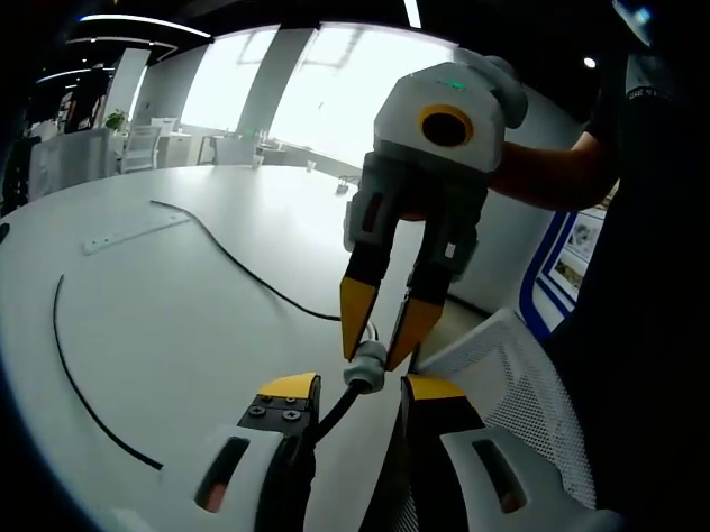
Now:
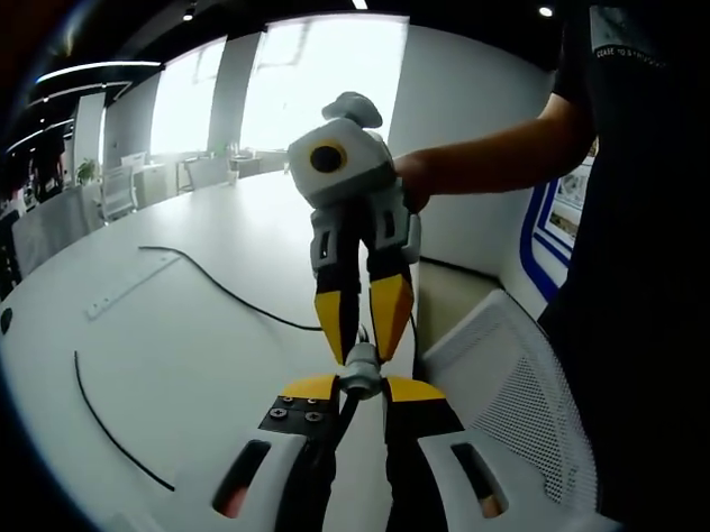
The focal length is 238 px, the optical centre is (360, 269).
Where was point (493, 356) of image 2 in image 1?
[493, 372]
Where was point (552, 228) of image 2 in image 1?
[556, 276]
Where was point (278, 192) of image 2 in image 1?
[298, 185]
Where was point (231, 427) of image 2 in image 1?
[207, 394]
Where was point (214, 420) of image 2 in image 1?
[189, 383]
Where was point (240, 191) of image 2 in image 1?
[261, 176]
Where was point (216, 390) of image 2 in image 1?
[199, 352]
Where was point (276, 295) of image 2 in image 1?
[281, 276]
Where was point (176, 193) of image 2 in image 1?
[197, 164]
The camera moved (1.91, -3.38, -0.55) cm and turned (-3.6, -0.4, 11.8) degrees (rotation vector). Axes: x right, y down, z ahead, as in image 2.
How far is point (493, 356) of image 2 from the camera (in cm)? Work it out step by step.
Same point in image 1: (493, 372)
Lens distortion: too large to triangulate
Depth ≈ 25.0 cm
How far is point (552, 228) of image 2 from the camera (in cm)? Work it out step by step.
Same point in image 1: (556, 276)
Lens distortion: too large to triangulate
Depth ≈ 138.7 cm
